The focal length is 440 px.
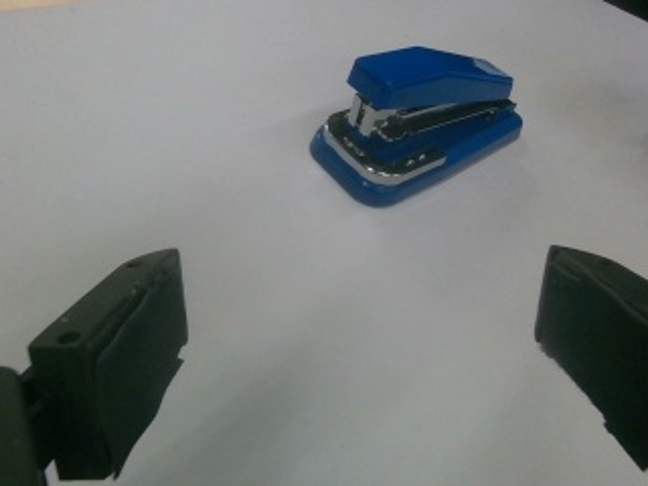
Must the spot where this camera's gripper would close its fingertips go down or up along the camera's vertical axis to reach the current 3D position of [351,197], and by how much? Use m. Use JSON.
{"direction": "up", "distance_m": 0.030}

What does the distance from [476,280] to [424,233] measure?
0.032 meters

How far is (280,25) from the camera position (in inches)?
12.43

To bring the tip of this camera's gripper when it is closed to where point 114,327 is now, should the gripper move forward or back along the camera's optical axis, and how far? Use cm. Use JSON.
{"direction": "back", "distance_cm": 4.5}

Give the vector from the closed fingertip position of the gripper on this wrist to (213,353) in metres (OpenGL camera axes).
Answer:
(-0.046, -0.031, -0.038)

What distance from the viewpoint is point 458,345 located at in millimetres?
171

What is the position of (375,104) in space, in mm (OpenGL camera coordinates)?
(22, 59, -187)

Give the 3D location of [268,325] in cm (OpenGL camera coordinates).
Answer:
(-2.1, -3.0, -16.3)

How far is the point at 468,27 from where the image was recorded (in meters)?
0.377

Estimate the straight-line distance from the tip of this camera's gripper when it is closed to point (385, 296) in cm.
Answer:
7.0

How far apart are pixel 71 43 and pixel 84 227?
0.146m

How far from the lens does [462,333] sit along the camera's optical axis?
0.575 ft

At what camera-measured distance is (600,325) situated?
7.6 cm

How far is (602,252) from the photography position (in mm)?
222

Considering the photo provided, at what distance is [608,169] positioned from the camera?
272mm

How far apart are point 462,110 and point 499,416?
0.158 m

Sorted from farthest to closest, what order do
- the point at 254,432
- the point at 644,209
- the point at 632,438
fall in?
the point at 644,209 > the point at 254,432 > the point at 632,438

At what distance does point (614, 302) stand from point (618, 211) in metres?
0.209

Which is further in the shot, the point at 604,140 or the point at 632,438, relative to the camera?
the point at 604,140

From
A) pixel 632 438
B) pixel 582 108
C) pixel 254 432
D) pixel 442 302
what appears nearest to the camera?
pixel 632 438

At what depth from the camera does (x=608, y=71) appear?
0.369 meters

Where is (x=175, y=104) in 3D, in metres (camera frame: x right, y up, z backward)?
(-0.080, 0.075, -0.236)

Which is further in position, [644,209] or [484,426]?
[644,209]

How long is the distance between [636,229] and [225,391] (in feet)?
0.752

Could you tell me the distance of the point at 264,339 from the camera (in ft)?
0.519

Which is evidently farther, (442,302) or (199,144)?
(199,144)

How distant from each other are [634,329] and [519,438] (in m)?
0.100
